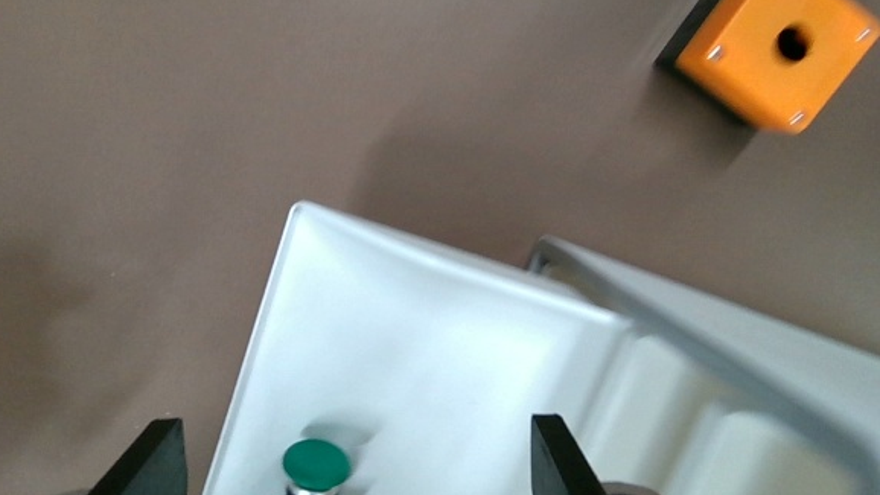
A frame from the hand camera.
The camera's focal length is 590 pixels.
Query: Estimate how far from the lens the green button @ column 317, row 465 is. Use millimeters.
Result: Maybe 317 mm.
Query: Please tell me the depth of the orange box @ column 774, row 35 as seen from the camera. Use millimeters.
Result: Depth: 330 mm.
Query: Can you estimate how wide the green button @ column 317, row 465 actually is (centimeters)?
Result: I'd put it at 3.5 cm.
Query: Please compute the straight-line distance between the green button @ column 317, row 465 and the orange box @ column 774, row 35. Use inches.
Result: 13.7 in
